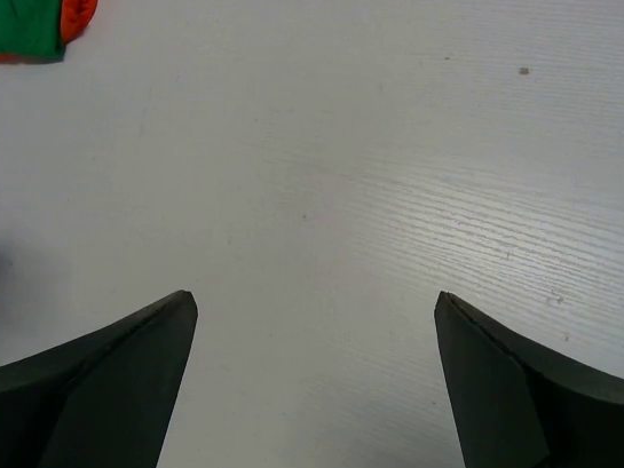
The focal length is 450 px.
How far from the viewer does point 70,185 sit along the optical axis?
479 millimetres

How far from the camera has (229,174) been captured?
0.392m

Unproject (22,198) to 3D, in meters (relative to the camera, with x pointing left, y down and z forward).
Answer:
(0.321, -0.039, 0.510)

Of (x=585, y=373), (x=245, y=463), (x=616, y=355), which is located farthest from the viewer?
(x=245, y=463)

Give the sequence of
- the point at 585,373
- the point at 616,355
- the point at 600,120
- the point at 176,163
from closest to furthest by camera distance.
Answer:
the point at 585,373 < the point at 616,355 < the point at 600,120 < the point at 176,163

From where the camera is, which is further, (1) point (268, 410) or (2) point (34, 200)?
(2) point (34, 200)

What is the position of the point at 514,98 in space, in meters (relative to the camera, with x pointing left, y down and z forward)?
(-0.138, -0.092, 0.300)

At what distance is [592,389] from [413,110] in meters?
0.287

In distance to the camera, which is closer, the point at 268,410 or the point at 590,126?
the point at 590,126

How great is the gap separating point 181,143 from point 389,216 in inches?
8.50

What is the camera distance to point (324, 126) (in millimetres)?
360

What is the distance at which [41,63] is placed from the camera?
54.7 centimetres

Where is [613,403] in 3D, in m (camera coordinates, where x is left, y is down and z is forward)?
(-0.041, 0.023, 0.058)

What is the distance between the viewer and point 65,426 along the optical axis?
0.259 feet

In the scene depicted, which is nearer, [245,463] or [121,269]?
[245,463]

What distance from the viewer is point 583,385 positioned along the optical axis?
7.3cm

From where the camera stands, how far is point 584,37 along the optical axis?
0.948 feet

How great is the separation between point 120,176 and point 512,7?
1.214ft

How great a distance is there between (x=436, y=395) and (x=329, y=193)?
0.538 feet

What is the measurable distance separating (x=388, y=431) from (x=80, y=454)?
24.4 centimetres

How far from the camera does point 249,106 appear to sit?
398mm

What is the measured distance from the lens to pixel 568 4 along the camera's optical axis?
0.298m

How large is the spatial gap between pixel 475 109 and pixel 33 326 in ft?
1.513
